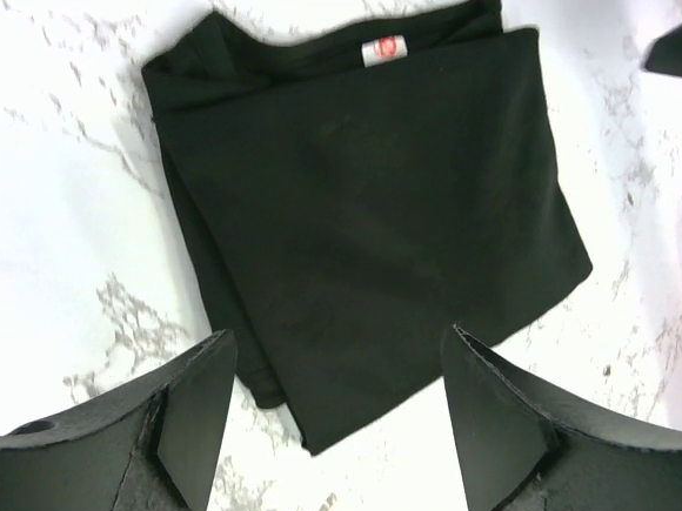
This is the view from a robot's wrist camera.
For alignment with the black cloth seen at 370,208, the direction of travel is right.
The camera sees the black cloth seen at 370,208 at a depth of 9.7 inches.
